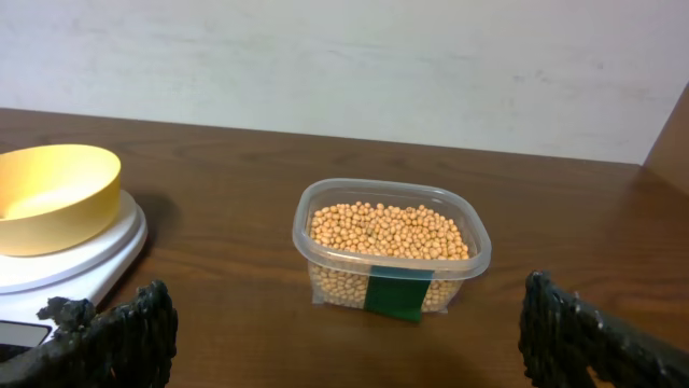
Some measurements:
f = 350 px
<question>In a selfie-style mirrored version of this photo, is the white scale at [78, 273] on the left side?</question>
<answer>no</answer>
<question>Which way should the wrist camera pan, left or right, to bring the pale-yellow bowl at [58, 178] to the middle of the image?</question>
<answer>left</answer>
